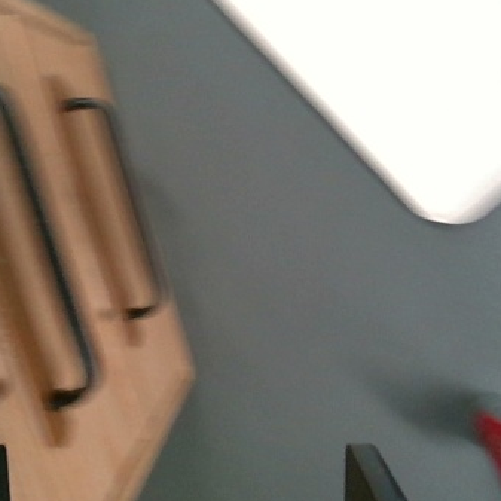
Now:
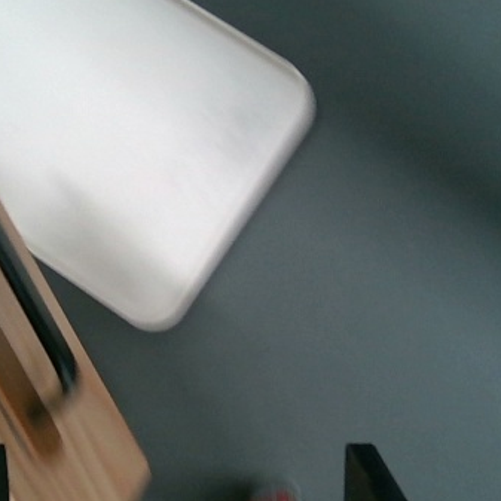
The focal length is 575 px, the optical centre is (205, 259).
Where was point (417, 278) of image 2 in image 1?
out of view
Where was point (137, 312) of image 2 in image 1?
[427, 200]
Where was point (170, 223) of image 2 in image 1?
[495, 114]
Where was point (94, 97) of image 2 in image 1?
out of view
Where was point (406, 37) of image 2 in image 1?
out of view
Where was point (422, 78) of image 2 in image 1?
out of view
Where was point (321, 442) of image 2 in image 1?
out of view
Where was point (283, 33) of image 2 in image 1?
out of view
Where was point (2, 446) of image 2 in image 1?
on the gripper
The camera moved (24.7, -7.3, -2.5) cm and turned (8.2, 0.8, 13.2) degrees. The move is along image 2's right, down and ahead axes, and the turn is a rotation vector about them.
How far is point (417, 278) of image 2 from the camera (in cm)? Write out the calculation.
Same point in image 1: out of view, so can't triangulate
Depth ≈ 50.9 cm
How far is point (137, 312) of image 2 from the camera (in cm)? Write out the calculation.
Same point in image 1: (427, 200)
Lens distortion: small
With the camera's turn undone = (427, 200) rotated by (-8.2, -0.8, -13.2) degrees = (406, 234)
Shift in x = 406 − 137 = 269 px
Pixels from centre = 406 − 205 = 201 px
Depth = (focal length × move right − pixels from centre × move ahead) ÷ shift = (575 × 24.7 − 201 × (-2.5)) ÷ 269 = (14202.5 − (-502.5)) ÷ 269 = 14705 ÷ 269 = 54.7 cm
